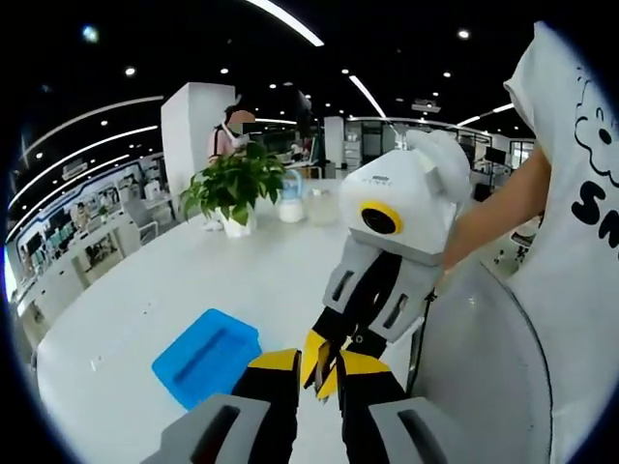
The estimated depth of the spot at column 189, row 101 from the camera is 176 cm.
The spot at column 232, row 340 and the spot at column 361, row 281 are 29 cm apart.
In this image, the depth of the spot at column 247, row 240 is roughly 69 cm.
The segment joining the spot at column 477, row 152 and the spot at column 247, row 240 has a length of 633 cm.
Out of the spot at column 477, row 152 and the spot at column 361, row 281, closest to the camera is the spot at column 361, row 281.
